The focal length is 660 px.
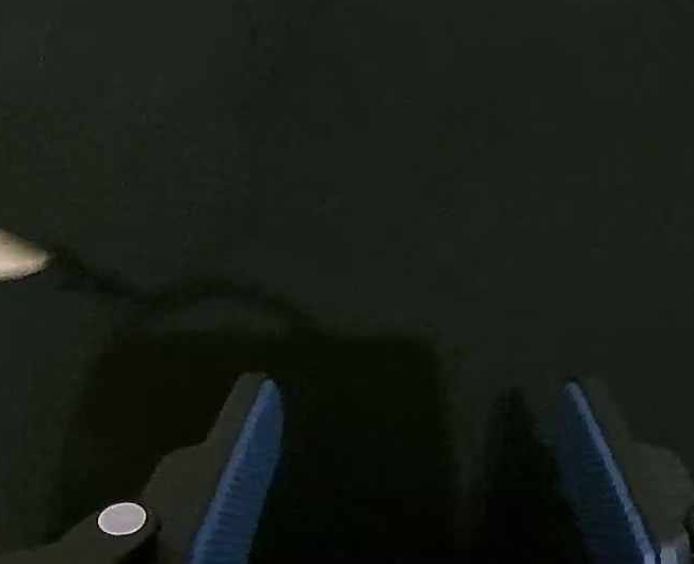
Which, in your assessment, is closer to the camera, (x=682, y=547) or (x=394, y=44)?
(x=682, y=547)

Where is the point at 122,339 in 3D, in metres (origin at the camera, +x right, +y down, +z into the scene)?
(-0.068, 0.018, 0.190)

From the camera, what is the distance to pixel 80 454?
0.560ft

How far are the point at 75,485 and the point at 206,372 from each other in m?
0.050

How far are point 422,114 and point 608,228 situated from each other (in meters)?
0.073

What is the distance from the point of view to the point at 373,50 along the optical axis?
227mm

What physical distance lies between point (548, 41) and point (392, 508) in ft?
0.551

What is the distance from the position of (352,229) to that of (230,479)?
0.361 feet

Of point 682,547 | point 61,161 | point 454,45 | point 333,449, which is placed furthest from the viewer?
point 61,161

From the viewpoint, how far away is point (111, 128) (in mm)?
255

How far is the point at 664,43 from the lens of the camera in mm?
203

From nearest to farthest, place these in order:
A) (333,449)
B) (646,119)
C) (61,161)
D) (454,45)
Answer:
(333,449) < (646,119) < (454,45) < (61,161)

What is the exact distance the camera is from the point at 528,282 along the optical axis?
0.170 metres

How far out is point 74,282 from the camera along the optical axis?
0.684ft

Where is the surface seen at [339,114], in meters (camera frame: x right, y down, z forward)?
(-0.003, -0.056, 0.216)

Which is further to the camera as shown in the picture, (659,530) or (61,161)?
(61,161)

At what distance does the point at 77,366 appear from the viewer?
0.617ft

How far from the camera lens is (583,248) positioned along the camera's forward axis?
17.1cm

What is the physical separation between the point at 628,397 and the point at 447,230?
0.070 metres

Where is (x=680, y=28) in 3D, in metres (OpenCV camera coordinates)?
(0.122, -0.092, 0.205)

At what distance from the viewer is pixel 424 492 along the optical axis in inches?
5.82

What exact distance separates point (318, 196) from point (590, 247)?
0.084 m
